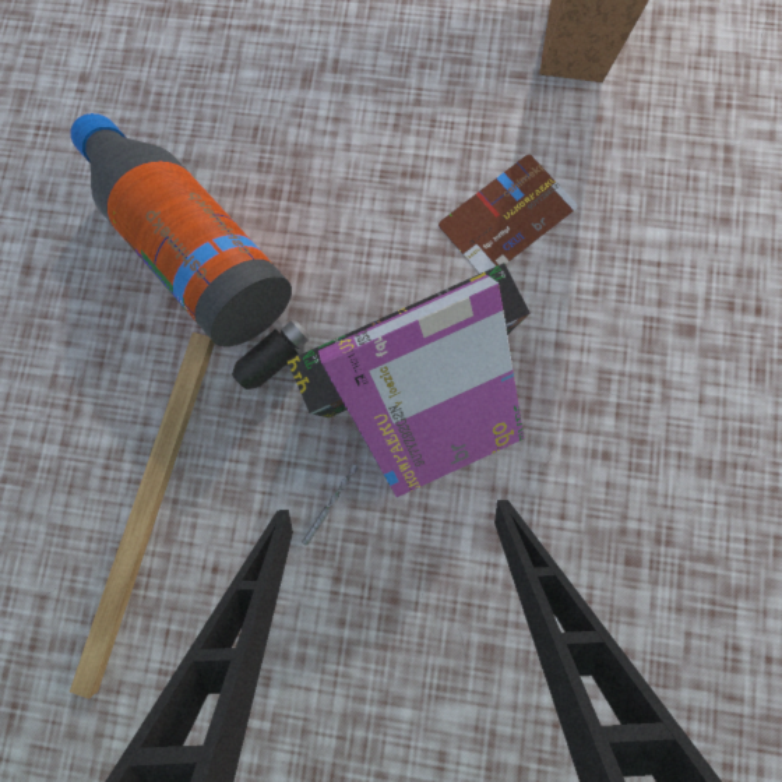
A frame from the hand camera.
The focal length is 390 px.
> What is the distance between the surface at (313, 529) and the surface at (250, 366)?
around 11 cm
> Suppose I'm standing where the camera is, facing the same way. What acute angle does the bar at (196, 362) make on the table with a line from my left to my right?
around 74°
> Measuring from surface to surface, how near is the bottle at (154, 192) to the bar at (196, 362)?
around 1 cm
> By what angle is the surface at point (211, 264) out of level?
around 6°
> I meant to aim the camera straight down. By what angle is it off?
around 7°
